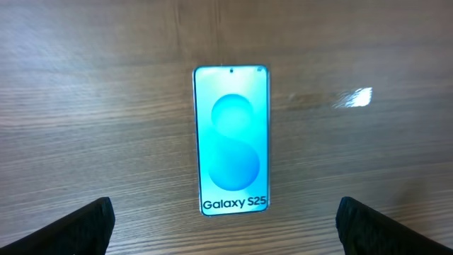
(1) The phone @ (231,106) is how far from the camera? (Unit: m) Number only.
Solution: 0.210
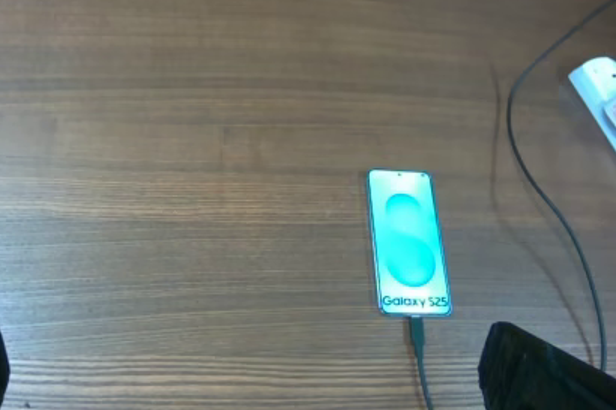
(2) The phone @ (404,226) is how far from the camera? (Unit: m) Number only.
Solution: 0.481
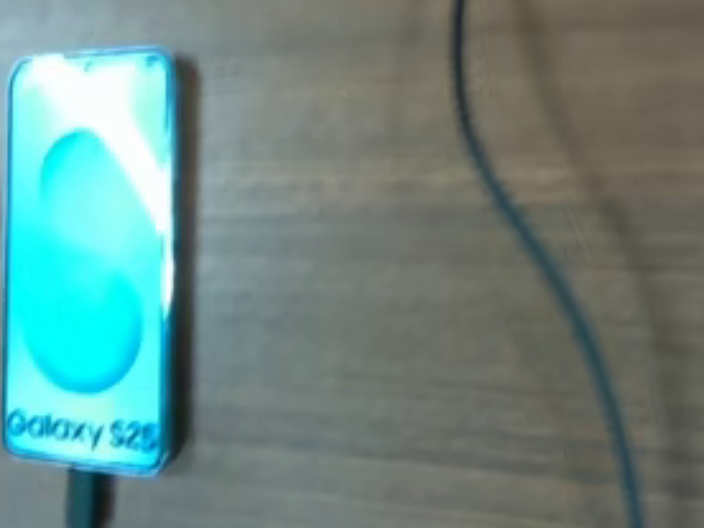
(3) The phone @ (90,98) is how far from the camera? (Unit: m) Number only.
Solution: 0.295
